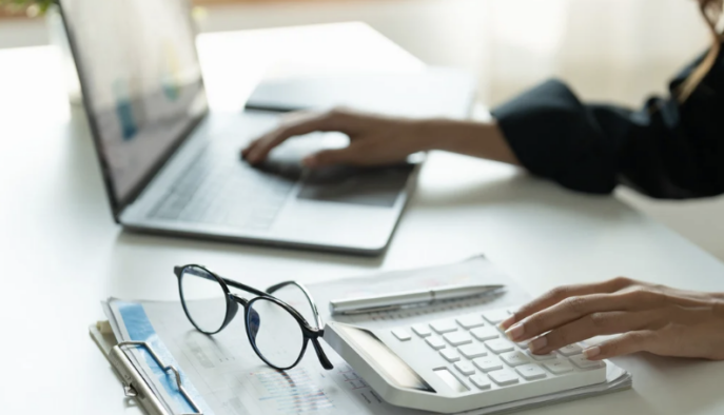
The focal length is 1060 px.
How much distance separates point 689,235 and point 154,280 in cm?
172

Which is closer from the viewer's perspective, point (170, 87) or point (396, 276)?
point (396, 276)

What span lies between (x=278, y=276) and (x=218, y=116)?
50 centimetres

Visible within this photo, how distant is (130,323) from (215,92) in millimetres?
716

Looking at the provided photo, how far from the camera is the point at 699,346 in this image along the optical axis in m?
0.77

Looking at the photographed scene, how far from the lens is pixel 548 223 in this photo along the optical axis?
1058 millimetres

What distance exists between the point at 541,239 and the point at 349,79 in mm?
545

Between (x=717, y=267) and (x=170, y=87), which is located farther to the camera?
(x=170, y=87)

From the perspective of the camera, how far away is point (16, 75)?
1.54 metres

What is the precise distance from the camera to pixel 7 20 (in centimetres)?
210

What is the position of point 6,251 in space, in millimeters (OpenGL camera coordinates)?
(-323, -40, -993)

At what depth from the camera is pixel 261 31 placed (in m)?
1.84

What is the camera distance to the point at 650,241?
1009 millimetres

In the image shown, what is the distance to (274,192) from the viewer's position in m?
1.12

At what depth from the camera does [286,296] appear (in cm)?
88

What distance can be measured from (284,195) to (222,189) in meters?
0.07

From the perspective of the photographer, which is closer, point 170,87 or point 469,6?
point 170,87

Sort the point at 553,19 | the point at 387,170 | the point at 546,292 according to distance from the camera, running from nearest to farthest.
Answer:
the point at 546,292 < the point at 387,170 < the point at 553,19

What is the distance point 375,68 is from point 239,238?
655 millimetres

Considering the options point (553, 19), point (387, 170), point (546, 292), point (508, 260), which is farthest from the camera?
point (553, 19)

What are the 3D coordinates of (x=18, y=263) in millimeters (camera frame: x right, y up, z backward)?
(-305, -50, -966)

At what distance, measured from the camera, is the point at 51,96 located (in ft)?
4.77

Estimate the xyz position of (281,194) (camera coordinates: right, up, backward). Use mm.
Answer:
(-83, 14, -1116)
